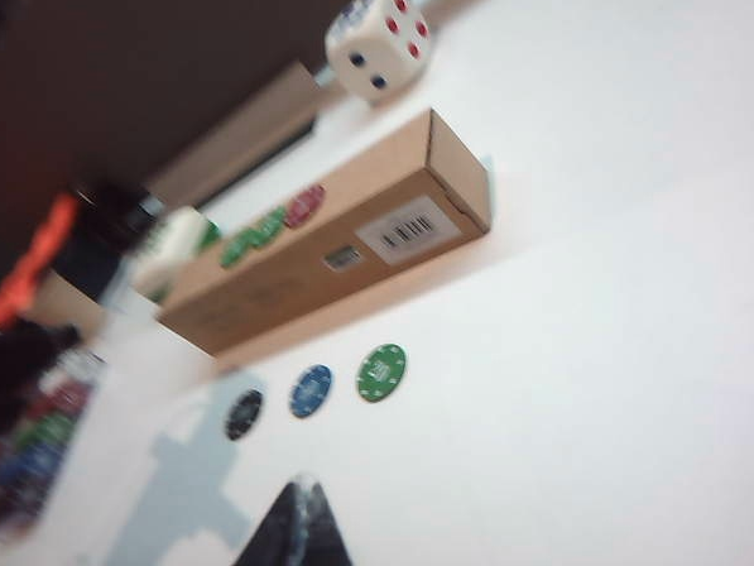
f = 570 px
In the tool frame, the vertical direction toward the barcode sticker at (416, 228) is down.
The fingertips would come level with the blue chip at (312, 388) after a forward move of 23 centimeters.
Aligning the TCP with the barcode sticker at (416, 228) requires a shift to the right.
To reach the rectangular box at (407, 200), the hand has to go right.
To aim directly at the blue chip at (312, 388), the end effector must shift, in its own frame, down.
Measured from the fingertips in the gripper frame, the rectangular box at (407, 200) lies 3 centimeters to the right, 7 centimeters down and 26 centimeters forward.
